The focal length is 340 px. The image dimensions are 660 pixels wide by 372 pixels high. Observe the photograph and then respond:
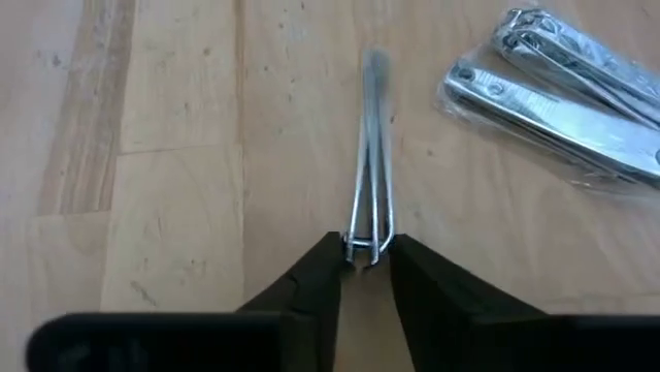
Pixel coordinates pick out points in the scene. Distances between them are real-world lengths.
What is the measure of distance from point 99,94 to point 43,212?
0.157 feet

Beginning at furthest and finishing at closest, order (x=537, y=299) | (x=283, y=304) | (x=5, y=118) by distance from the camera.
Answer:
(x=5, y=118)
(x=537, y=299)
(x=283, y=304)

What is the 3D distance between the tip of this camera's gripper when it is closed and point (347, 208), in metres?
0.013

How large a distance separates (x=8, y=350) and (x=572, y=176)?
0.193 meters

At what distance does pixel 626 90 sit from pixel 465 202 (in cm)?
7.4

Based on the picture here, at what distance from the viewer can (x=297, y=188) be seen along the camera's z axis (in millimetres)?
116

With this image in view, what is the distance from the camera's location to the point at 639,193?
0.371 feet

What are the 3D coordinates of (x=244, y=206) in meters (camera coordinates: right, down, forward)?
(-0.030, 0.007, 0.114)

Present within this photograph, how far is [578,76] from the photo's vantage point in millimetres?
120

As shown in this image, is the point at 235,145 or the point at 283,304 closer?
the point at 283,304

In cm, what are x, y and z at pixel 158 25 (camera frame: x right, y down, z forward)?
(-7.3, -6.8, 13.7)

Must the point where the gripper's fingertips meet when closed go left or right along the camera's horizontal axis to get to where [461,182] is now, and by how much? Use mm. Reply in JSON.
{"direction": "right", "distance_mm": 35}

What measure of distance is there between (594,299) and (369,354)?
0.241 feet

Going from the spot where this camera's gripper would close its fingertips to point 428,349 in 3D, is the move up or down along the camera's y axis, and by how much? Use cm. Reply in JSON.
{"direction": "down", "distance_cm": 1.8}

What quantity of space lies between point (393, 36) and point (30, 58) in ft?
0.486

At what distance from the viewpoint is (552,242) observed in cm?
10.9

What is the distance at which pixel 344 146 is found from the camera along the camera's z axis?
0.395 feet

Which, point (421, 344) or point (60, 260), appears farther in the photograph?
point (60, 260)

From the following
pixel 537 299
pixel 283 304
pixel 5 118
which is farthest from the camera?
pixel 5 118

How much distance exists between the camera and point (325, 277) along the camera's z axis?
72 mm

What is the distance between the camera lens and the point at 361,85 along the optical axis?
12.8 cm

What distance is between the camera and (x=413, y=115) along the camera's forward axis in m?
0.123

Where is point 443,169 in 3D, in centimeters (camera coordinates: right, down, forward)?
(4.0, -0.6, 11.7)

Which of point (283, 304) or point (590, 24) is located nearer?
point (283, 304)

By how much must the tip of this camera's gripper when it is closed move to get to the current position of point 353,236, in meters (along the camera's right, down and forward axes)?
(-0.003, -0.002, 0.001)

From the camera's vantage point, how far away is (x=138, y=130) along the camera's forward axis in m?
0.124
